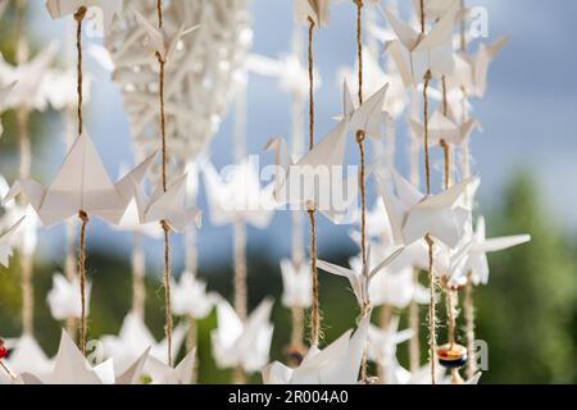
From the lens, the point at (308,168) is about 999 millimetres away.
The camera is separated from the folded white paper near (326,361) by 939 millimetres.
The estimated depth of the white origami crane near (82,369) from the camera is 918 millimetres.
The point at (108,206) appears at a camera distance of 982 millimetres.
